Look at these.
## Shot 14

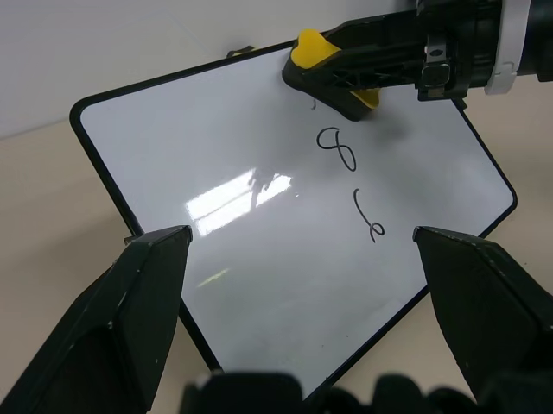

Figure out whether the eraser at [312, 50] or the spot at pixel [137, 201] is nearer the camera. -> the spot at pixel [137, 201]
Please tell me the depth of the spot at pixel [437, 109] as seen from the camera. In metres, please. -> 0.274 m
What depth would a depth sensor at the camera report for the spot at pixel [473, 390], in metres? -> 0.075 m
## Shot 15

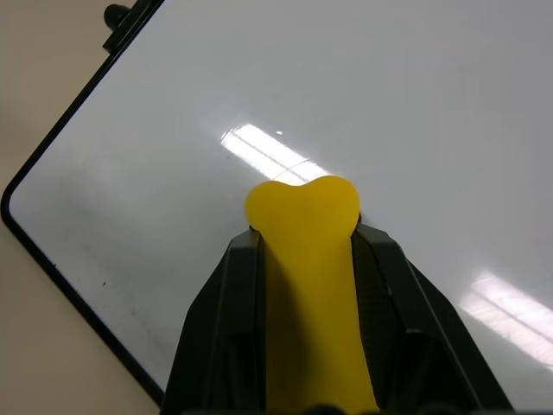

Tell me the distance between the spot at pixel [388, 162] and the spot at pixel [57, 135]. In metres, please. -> 0.125 m
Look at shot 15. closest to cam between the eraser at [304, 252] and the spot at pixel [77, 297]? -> the eraser at [304, 252]
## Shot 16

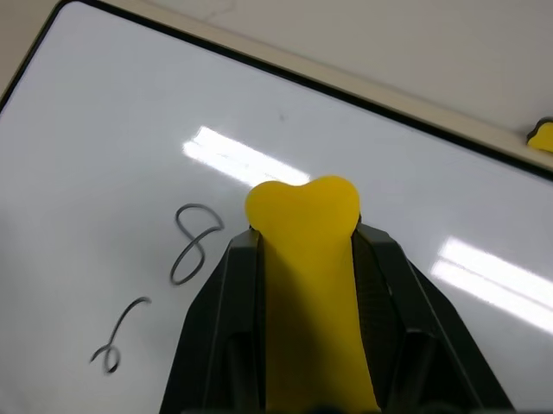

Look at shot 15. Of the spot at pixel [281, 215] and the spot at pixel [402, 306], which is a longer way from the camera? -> the spot at pixel [281, 215]
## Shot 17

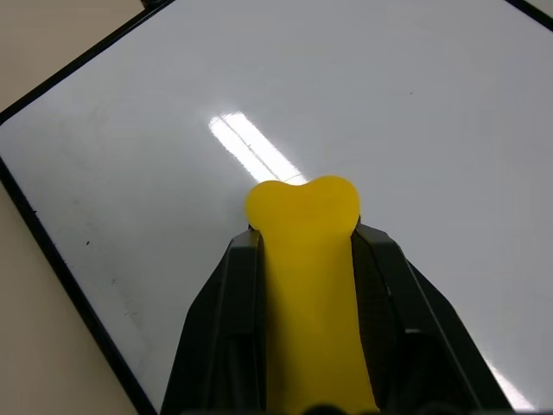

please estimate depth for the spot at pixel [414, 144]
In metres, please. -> 0.129 m
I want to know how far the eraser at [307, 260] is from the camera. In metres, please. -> 0.091 m
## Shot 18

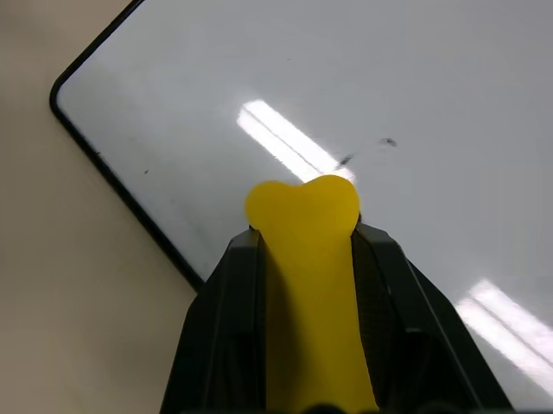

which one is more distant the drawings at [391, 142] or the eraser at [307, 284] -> the drawings
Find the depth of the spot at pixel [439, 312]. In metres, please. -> 0.064 m
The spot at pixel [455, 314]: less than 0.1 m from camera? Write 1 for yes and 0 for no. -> 1
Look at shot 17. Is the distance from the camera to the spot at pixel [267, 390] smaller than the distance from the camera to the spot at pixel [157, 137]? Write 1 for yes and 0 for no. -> 1
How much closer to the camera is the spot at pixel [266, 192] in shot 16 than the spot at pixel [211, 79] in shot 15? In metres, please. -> 0.029 m
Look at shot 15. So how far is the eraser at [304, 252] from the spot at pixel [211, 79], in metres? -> 0.077 m
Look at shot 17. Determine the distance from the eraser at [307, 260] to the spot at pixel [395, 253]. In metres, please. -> 0.023 m
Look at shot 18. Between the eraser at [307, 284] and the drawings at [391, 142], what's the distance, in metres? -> 0.065 m
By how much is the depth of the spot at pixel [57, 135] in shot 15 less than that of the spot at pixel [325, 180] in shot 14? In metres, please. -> 0.083 m
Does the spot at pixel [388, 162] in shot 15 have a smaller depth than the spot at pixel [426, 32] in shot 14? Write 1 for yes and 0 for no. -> 1
